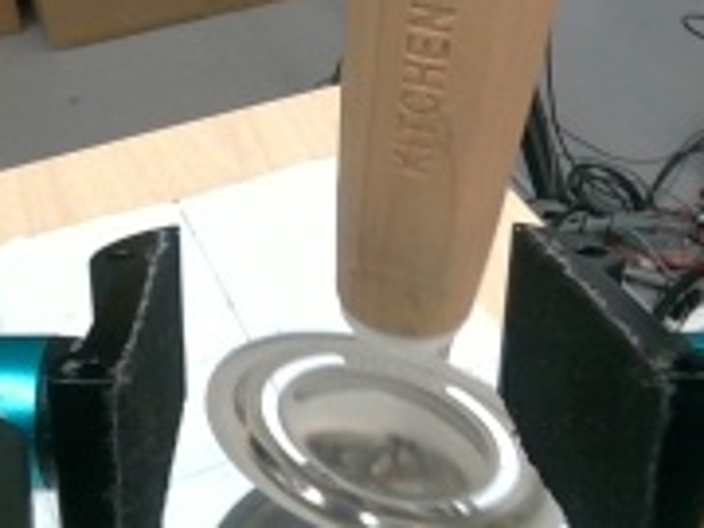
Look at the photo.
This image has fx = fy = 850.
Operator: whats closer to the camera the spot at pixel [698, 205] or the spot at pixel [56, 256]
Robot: the spot at pixel [56, 256]
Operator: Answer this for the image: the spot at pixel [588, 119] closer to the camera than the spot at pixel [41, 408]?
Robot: no
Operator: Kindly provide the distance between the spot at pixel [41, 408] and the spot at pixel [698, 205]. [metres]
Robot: about 1.642 metres
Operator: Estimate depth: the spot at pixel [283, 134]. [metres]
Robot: about 0.620 metres
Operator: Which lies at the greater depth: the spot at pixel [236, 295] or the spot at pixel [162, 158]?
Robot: the spot at pixel [162, 158]
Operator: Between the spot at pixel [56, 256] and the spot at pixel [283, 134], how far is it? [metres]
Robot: about 0.195 metres
